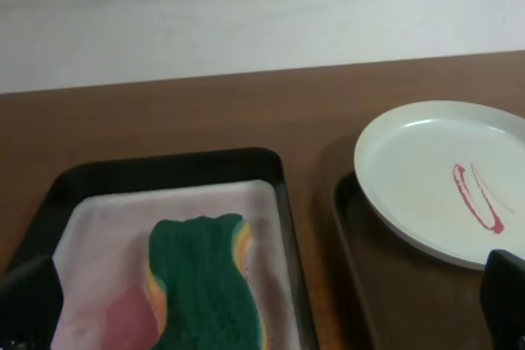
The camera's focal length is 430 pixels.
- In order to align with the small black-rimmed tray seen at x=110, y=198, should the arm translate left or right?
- Left
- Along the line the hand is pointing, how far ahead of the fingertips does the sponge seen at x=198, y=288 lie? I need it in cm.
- ~11.7 cm
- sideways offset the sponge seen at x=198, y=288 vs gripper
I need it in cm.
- Left: 4.5 cm
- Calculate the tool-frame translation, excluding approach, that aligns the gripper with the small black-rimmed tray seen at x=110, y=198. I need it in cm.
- Left: 14.4 cm and down: 15.1 cm
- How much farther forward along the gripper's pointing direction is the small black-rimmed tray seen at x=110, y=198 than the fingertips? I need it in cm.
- ~23.7 cm
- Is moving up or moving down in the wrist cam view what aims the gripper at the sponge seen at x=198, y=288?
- Down
